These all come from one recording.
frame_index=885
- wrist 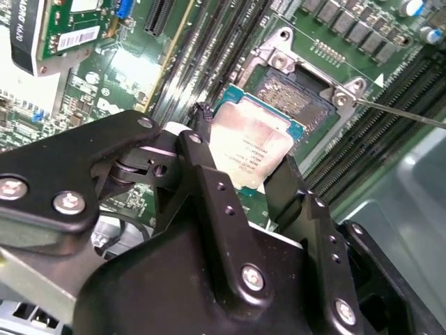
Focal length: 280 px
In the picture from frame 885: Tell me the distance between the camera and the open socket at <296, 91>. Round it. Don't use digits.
Seventeen centimetres.
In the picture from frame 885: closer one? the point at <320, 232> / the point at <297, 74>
The point at <320, 232>.
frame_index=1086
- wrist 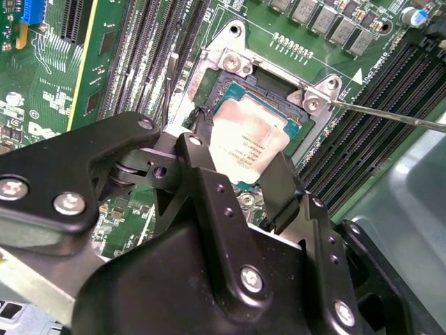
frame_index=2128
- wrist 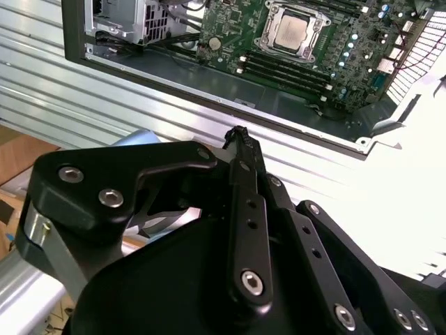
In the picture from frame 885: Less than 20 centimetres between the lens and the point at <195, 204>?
Yep.
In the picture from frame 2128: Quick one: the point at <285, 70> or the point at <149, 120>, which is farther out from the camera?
The point at <149, 120>.
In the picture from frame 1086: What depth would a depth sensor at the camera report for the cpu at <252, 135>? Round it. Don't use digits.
Fifteen centimetres.
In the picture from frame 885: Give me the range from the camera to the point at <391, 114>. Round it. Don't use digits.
Eighteen centimetres.
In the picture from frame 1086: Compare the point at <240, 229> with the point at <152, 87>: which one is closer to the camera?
The point at <240, 229>.
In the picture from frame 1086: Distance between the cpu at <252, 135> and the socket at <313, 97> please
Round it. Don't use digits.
Four centimetres.
